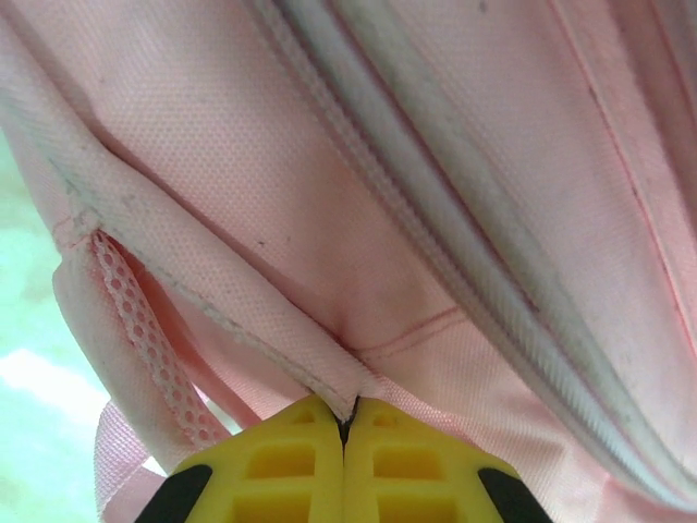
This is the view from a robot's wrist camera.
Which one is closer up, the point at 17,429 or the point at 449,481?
the point at 449,481

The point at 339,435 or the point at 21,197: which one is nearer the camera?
the point at 339,435

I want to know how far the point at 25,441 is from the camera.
16.2 cm

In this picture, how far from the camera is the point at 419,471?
7.2 cm

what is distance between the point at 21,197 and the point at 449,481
16.6 cm

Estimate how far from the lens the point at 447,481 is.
6.1 cm

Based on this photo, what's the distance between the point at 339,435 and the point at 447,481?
2.1 cm

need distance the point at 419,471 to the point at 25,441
16.6 cm

